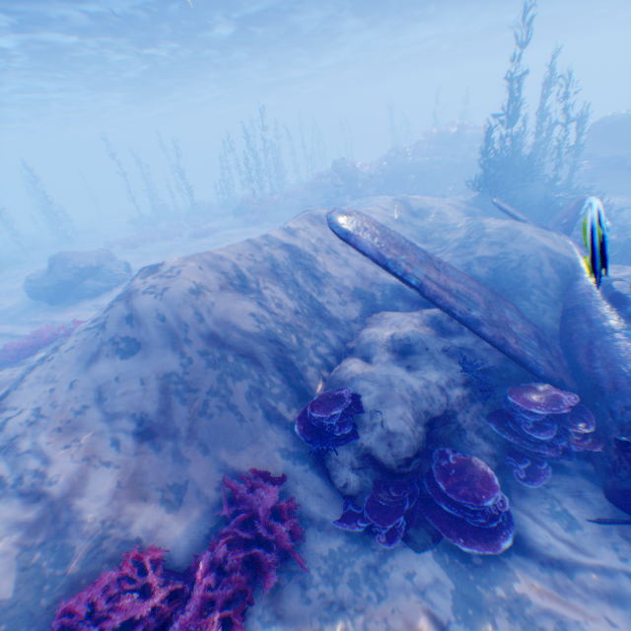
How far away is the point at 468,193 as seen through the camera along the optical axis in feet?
52.1

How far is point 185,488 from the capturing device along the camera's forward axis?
16.4 ft

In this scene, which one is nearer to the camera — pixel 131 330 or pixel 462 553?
pixel 462 553

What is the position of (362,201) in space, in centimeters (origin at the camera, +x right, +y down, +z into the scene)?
(299, -728, 2016)

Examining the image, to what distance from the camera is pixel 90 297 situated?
16406 mm

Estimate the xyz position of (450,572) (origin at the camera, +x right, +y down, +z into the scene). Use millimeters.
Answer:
(1973, 3765, 4625)

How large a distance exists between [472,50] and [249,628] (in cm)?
6295

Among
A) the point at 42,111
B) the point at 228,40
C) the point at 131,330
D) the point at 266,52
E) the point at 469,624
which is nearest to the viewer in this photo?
the point at 469,624

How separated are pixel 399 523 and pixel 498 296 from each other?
5.76 meters

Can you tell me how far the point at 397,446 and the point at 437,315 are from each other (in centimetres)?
371

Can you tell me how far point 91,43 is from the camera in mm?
19953

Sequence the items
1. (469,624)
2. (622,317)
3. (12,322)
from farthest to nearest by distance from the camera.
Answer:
(12,322)
(622,317)
(469,624)

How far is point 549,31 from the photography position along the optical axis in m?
41.1

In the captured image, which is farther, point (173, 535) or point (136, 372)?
point (136, 372)

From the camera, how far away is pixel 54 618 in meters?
3.62

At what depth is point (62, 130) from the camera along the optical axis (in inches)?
1949

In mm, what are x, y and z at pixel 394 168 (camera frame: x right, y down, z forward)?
(6262, -11629, 24891)

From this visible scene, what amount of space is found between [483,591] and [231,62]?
3856 centimetres

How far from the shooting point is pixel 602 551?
15.3 feet

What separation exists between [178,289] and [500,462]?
7038mm

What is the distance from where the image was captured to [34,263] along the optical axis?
86.4 feet

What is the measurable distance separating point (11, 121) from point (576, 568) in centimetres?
5779

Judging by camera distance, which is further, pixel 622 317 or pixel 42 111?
pixel 42 111
